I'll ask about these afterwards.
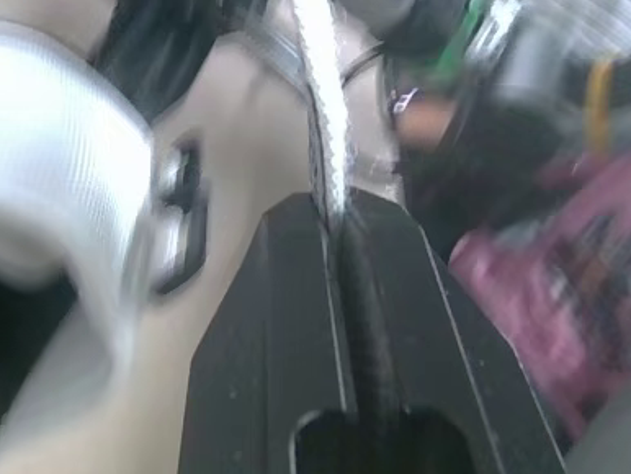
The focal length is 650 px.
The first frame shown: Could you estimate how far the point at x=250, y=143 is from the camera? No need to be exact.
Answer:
Roughly 305 millimeters from the viewpoint.
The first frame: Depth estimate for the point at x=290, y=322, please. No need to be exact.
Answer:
It's 64 millimeters away.
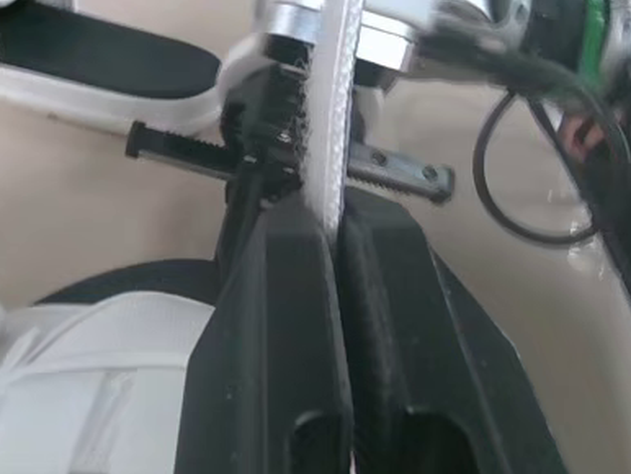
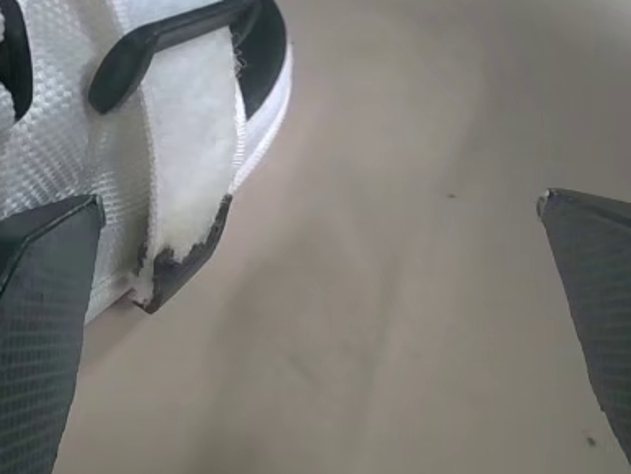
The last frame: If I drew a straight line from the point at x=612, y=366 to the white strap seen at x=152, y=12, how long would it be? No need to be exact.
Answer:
About 77 millimeters apart.
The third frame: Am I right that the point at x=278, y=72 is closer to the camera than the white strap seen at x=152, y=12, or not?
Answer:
no
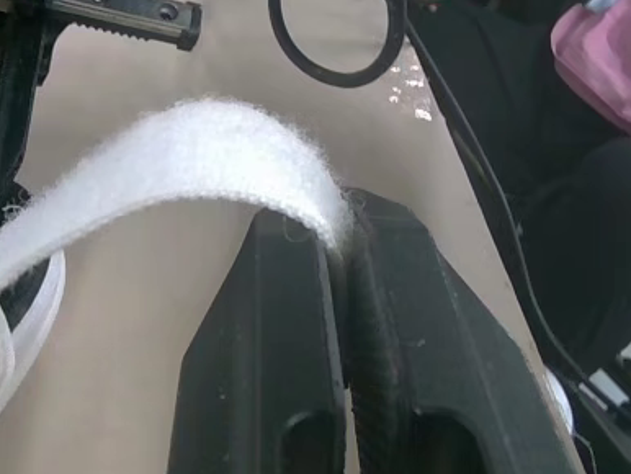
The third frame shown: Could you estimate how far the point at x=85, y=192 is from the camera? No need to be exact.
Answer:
The depth is 96 millimeters.
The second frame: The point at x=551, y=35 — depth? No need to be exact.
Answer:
Looks like 308 millimeters.
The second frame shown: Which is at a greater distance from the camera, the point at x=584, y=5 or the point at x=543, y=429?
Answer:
The farther one is the point at x=584, y=5.
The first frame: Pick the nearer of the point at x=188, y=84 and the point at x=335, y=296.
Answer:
Going with the point at x=335, y=296.
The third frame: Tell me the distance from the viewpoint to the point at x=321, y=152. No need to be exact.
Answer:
It's roughly 152 millimeters from the lens.
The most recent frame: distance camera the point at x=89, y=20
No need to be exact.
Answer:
Somewhere near 170 millimeters.
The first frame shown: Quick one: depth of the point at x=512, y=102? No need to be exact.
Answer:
About 356 millimeters from the camera.
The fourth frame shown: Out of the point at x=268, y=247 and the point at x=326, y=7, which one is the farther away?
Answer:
The point at x=326, y=7 is deeper.
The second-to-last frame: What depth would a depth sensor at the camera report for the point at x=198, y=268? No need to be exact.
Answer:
Close to 124 millimeters.
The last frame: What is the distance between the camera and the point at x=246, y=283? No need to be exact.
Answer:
Depth: 69 millimeters.
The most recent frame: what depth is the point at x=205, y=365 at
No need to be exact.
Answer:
64 millimeters or so.
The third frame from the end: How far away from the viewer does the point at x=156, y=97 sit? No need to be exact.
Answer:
Maybe 312 millimeters.
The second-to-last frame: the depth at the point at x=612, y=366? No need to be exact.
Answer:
84 millimeters, roughly.
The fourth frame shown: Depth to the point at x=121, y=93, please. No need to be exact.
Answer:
252 millimeters or so.
